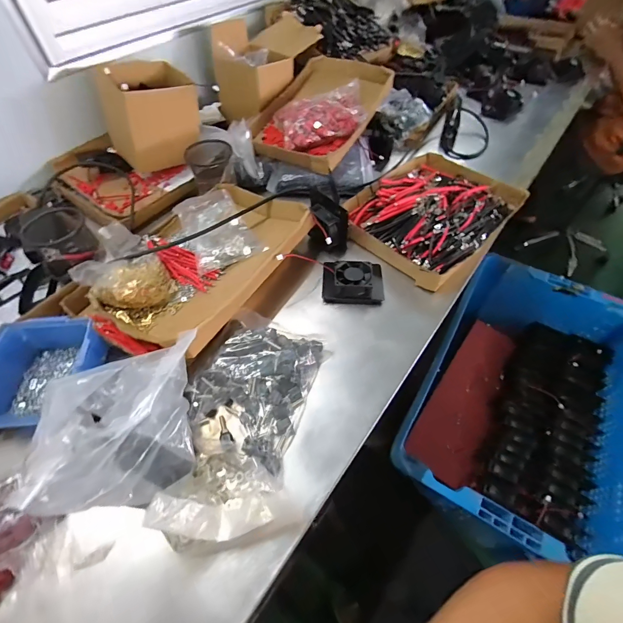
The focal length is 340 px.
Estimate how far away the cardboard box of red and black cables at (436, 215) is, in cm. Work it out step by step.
Opposite edges: (356, 194), (470, 274)
Real size: about 26.6 cm
Size in the image = sqrt((470 - 356)^2 + (274 - 194)^2) = 139 px
Depth = focal length * real size / size in the image = 340 * 26.6 / 139 = 65.1 cm
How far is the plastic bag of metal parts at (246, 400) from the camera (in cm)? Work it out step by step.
Opposite edges: (274, 326), (274, 477)
Real size: about 19.7 cm
Size in the image = 477 - 326 = 151 px
Depth = focal length * real size / size in the image = 340 * 19.7 / 151 = 44.4 cm
